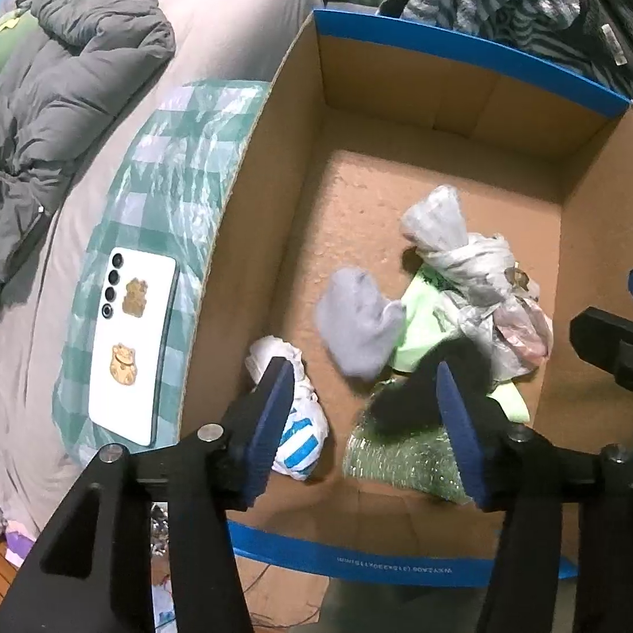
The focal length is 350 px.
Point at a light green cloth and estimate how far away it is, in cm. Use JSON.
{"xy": [422, 311], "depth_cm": 24.4}
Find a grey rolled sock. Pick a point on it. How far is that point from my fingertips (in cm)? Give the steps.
Where the fingertips would meet: pixel (362, 364), depth ≈ 13.1 cm
Grey rolled sock: pixel (356, 320), depth ≈ 20.2 cm
Forward = object depth - fingertip depth = 20.2 - 13.1 = 7.1 cm
Right of the fingertips ≈ -0.4 cm
Down from the fingertips ≈ -0.7 cm
Straight-line distance = √(forward² + right² + down²) = √(7.1² + (-0.4)² + (-0.7)²) = 7.1 cm
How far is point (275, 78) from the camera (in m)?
0.162
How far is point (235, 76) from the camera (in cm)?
66.3
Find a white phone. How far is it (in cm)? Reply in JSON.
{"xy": [133, 346], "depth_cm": 23.7}
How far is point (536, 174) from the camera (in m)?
0.272
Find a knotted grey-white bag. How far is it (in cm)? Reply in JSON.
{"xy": [451, 243], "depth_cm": 21.7}
